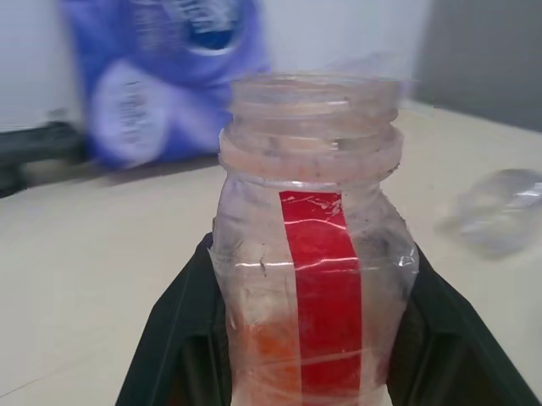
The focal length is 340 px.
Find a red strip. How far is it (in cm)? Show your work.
Position in the image: (326, 262)
Edges: (297, 298), (360, 291)
Apparent size = √((360 - 297)² + (298 - 291)²) = 63 px
Physical size ≈ 1.1 cm
Depth = focal length · physical size / apparent size = 340 · 1.1 / 63 = 5.9 cm
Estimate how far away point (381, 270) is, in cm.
6.1
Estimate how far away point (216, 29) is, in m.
0.422
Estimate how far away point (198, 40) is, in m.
0.410
